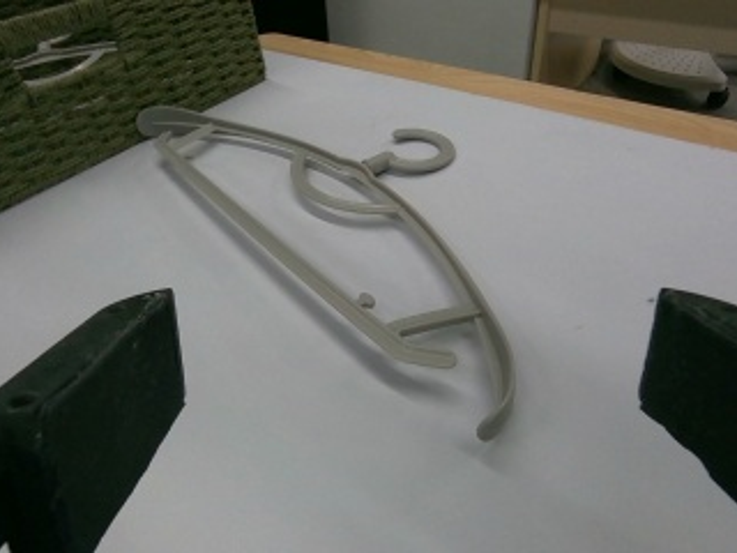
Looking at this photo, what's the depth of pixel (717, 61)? 171.4 cm
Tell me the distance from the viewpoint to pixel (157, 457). 22.4 cm
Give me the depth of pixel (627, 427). 21.6 cm
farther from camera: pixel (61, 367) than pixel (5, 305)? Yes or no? no
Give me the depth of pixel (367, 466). 21.3 cm
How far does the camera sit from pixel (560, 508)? 19.4 cm
